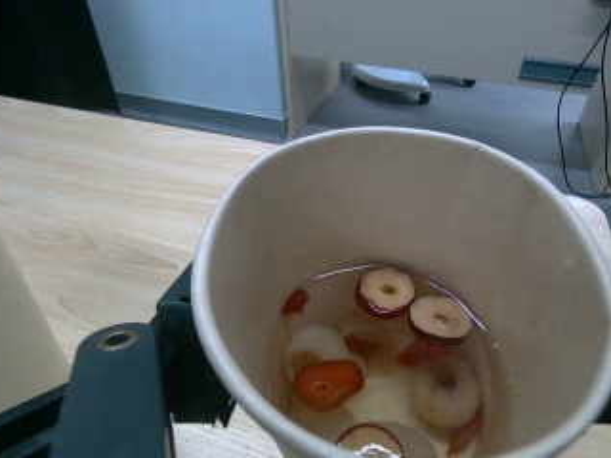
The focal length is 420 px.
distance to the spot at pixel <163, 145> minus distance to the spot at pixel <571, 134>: -1169 millimetres
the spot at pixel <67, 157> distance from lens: 434 millimetres
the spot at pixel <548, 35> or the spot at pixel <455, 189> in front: the spot at pixel <455, 189>
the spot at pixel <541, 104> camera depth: 1830 millimetres
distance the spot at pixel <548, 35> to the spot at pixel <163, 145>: 1141 millimetres
